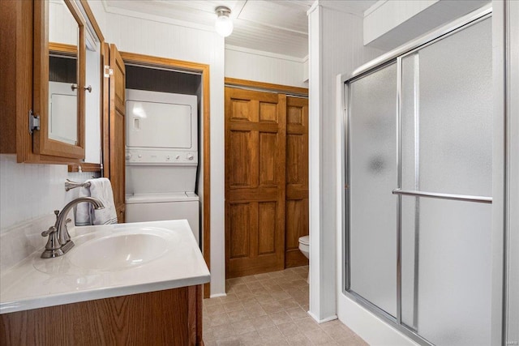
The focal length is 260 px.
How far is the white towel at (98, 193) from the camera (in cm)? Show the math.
Opposite edges: (95, 178), (95, 225)
Physical size ≈ 26.3 cm
Size in the image = 225 - 178 = 47 px
Distance from the camera = focal length · physical size / size in the image = 260 · 26.3 / 47 = 145.5 cm
